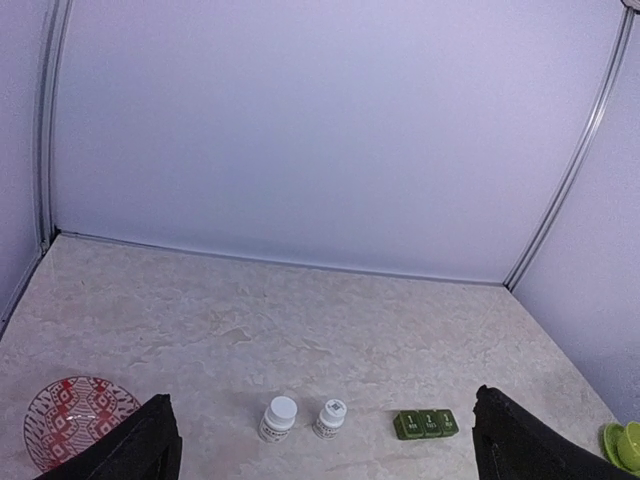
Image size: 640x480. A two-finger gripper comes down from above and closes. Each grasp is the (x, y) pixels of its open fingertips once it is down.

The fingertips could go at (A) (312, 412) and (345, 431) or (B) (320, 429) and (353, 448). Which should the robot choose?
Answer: A

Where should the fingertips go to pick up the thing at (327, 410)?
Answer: [[310, 412], [345, 433]]

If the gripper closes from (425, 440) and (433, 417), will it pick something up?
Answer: No

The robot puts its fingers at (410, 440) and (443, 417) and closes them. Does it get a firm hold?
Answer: No

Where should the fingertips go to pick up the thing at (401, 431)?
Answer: [[419, 406], [437, 451]]

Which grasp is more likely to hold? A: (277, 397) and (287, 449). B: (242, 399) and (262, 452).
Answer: A

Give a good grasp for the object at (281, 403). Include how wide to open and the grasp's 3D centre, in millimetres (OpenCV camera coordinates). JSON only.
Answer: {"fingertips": [[255, 412], [299, 432]], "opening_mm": 53, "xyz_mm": [-48, 200, 351]}

